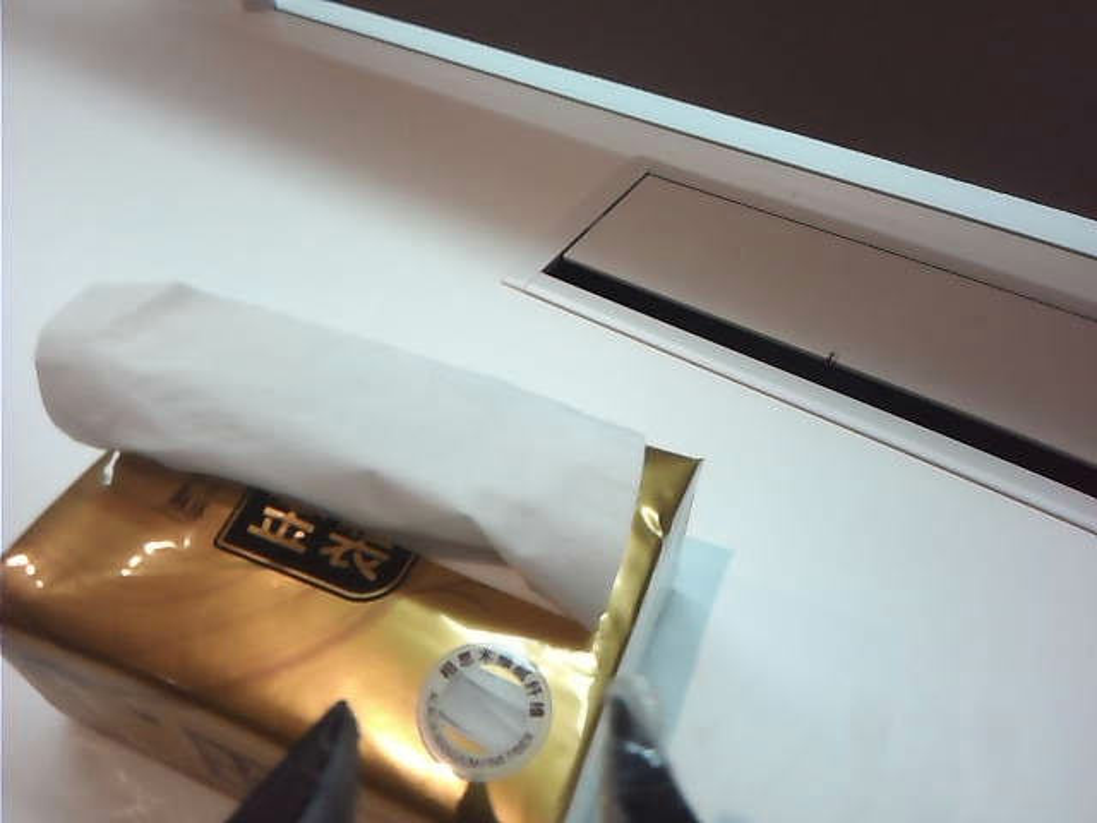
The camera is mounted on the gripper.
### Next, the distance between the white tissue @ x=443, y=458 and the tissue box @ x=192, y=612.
Around 5.9 centimeters, point to point.

